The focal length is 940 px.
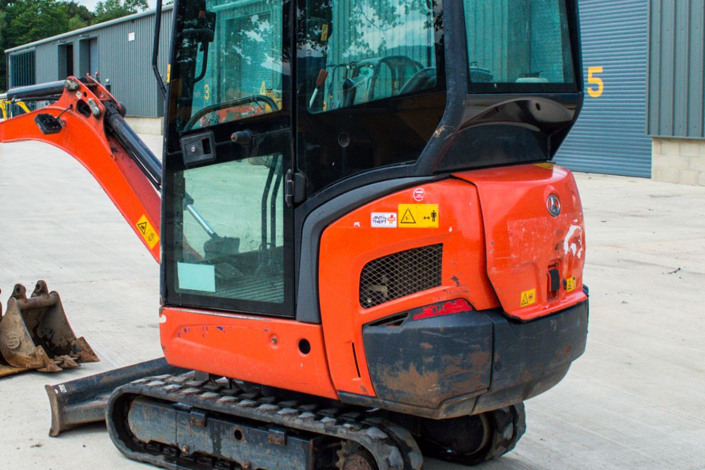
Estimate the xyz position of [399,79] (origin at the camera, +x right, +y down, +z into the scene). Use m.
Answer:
(0.18, -0.59, 3.55)

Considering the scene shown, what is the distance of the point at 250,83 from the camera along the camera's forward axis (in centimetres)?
391

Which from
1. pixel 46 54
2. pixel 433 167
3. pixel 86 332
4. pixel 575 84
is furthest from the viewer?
pixel 46 54

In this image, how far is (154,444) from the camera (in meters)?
4.56

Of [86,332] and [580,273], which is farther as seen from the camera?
[86,332]

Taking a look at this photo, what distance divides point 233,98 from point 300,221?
2.05 feet

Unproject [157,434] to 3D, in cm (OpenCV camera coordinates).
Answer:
(-91, 93, 442)

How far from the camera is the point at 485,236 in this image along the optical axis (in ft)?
11.5

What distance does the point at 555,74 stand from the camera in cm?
407

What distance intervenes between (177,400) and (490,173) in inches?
69.0

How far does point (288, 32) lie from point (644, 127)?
15848mm

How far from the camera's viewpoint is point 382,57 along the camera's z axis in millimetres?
3591

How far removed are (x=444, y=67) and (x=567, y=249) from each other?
99cm

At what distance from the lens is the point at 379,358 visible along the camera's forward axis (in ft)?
11.8

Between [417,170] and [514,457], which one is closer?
[417,170]

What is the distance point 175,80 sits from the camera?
13.5 feet

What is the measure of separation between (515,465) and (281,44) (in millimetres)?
2304

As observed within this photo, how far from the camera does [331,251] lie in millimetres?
3678

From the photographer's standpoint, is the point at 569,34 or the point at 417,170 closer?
the point at 417,170

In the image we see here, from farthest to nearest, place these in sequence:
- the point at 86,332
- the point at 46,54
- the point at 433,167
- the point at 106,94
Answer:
the point at 46,54, the point at 86,332, the point at 106,94, the point at 433,167

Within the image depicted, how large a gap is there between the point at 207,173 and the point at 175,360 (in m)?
0.91

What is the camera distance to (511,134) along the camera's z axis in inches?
152

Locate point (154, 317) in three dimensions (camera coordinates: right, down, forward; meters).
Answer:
(-1.58, 0.66, 7.51)
